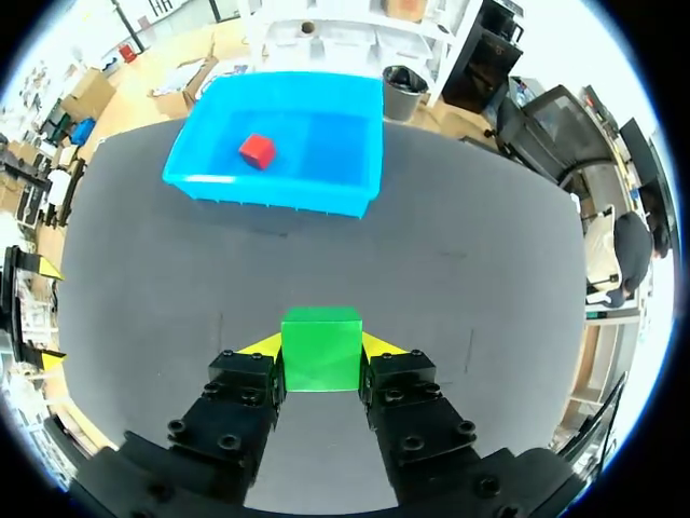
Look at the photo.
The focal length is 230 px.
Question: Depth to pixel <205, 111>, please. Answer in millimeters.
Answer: 220mm

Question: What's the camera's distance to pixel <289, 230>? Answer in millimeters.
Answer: 246mm

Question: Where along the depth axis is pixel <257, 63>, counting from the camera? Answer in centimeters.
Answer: 97.0cm

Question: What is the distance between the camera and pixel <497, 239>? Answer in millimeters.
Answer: 248mm

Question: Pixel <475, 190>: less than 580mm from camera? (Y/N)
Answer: Y

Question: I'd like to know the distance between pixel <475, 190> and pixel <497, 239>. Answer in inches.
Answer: 2.9in

